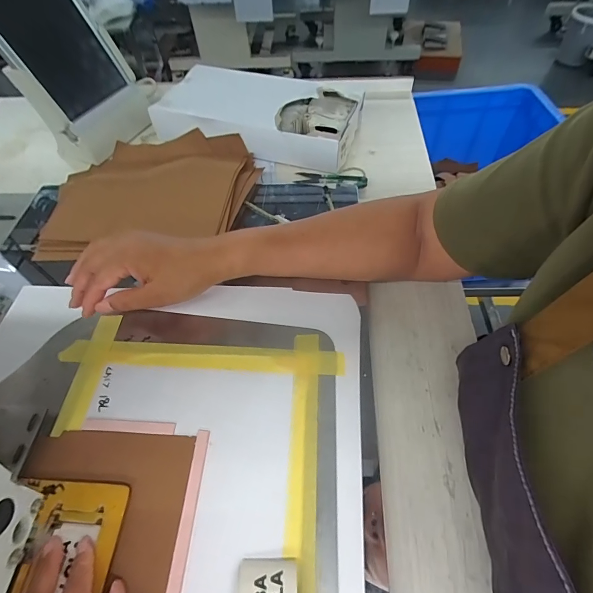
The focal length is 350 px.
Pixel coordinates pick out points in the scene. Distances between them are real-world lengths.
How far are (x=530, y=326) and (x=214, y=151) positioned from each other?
49.5 centimetres

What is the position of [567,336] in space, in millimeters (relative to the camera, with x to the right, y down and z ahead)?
(153, 22, 199)

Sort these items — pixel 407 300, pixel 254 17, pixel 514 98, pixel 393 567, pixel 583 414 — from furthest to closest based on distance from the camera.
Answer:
1. pixel 254 17
2. pixel 514 98
3. pixel 407 300
4. pixel 393 567
5. pixel 583 414

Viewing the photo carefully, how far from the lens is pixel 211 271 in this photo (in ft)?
1.120

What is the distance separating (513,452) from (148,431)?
0.908 ft

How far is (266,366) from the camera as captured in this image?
341 mm

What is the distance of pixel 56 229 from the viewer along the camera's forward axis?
1.500ft

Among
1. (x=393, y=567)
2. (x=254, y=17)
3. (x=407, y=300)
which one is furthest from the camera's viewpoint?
(x=254, y=17)

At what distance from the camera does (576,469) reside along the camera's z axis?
184 millimetres

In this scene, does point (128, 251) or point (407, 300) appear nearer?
point (128, 251)

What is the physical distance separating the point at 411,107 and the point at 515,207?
460 millimetres

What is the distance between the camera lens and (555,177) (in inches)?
9.47

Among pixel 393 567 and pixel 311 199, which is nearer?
pixel 393 567

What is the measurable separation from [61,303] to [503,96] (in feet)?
2.881

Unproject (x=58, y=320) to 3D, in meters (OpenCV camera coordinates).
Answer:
(-0.256, 0.026, 0.380)

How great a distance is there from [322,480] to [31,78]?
61.9 centimetres

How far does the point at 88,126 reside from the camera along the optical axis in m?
0.543

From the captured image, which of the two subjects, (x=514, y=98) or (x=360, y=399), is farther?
(x=514, y=98)

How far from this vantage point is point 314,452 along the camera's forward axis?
295 mm

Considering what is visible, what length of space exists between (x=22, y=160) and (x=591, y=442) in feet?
2.603

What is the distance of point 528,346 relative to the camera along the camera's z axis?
0.708ft

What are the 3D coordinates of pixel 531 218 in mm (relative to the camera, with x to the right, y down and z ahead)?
(171, -57, 257)

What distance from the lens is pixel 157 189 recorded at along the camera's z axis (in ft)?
1.673
